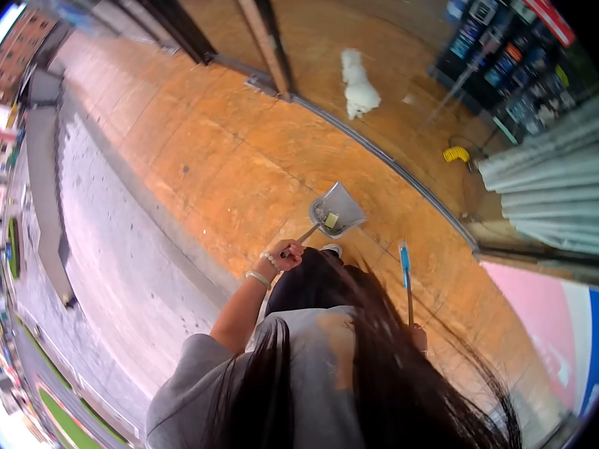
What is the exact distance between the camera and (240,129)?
1.488 metres

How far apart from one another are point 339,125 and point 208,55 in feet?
4.195

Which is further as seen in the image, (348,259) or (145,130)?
(145,130)

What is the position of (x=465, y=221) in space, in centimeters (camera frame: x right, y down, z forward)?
(111.0, -3.2, 124.8)

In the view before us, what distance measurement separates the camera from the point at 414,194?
136.5 centimetres

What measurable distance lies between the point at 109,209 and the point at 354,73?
2836mm

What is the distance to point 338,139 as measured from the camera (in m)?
1.418

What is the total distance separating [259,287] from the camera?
1.608ft

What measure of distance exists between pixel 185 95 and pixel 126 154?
80.3 centimetres

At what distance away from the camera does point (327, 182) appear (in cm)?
141.7

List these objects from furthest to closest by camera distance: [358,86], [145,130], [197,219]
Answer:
[145,130]
[197,219]
[358,86]

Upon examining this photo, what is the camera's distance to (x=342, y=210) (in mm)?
1294

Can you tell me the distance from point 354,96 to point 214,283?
152.9cm

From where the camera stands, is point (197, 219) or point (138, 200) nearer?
point (197, 219)

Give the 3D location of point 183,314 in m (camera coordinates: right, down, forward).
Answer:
(-1.064, 0.832, 1.821)

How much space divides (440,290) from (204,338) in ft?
5.198

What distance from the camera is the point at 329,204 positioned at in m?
1.273

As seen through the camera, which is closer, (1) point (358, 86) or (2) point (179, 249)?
(1) point (358, 86)

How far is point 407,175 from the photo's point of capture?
4.505ft

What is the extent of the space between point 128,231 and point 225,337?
2.202 m

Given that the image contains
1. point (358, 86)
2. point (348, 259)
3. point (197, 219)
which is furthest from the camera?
point (197, 219)

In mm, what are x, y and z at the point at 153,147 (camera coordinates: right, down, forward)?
(-1219, -674, 1583)

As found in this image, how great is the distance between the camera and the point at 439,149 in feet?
4.379
